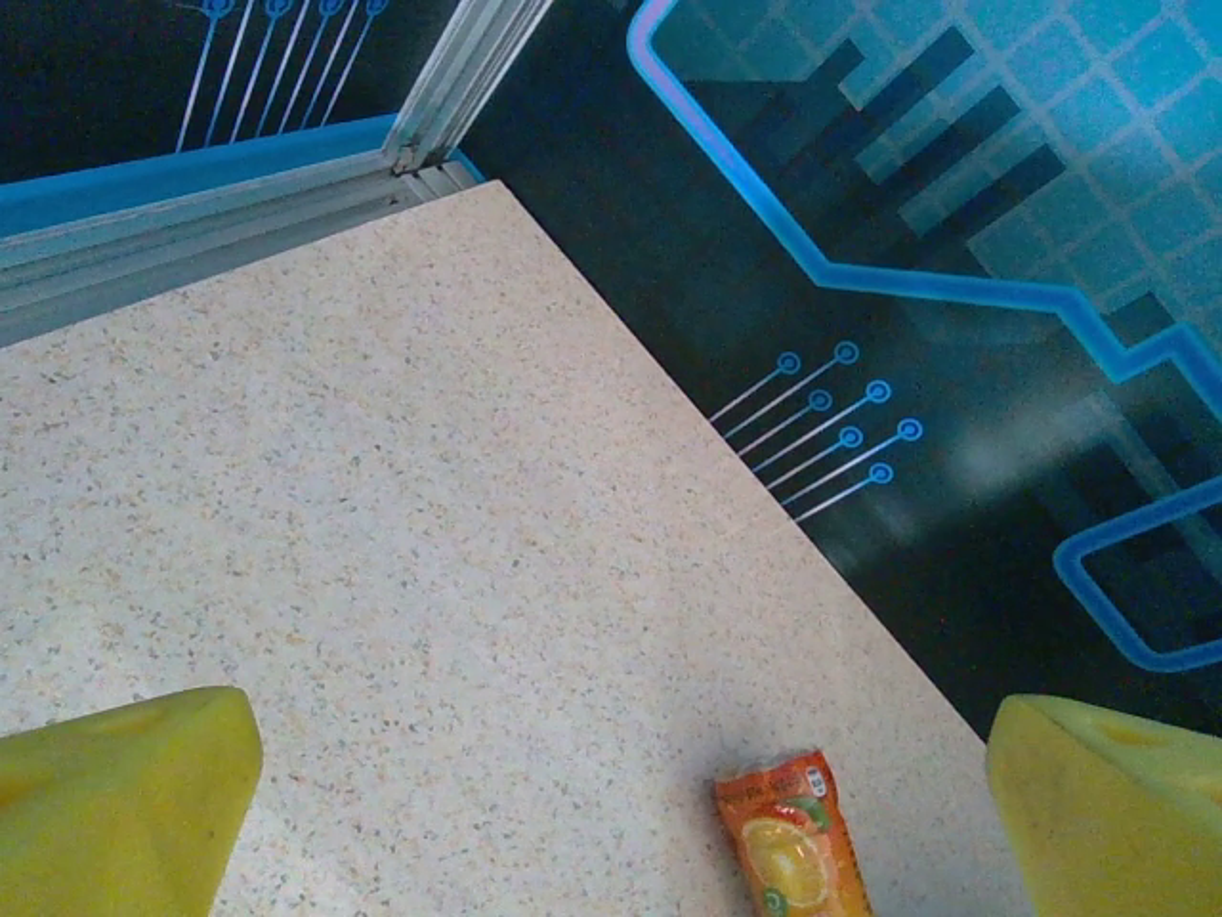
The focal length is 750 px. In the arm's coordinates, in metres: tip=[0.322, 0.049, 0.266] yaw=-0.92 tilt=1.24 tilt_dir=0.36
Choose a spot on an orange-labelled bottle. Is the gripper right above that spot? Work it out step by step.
Orange-labelled bottle: pixel (787, 851)
Going straight down, the gripper lands at: (147, 911)
Gap right in the image ≈ 0.274 m
Gap up in the image ≈ 0.044 m
Image right, in the arm's axes = (cos(yaw), sin(yaw)) = (cos(-0.92), sin(-0.92)) = (0.606, -0.796)
Image up, in the arm's axes = (-sin(yaw), cos(yaw)) = (0.796, 0.606)
Move = gap right · image right + gap up · image up = 0.274 · (0.606, -0.796) + 0.044 · (0.796, 0.606) = (0.201, -0.191) m
Goal = tip + move = (0.322, 0.049) + (0.201, -0.191) = (0.523, -0.142) m
Length of the move = √(0.201² + (-0.191)²) = 0.277 m
Lined up (within 0.02 m)? 0.277 ≥ 0.02, so no
